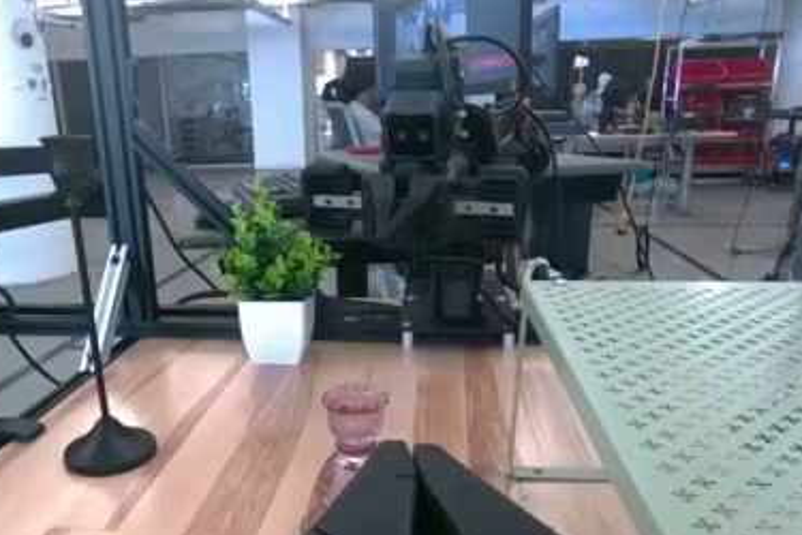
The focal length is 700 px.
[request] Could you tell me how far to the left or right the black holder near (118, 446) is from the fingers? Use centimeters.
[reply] Left: 17.6 centimetres
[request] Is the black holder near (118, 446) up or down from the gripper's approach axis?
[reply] Down
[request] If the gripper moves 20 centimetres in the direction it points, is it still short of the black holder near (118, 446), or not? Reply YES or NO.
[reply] YES
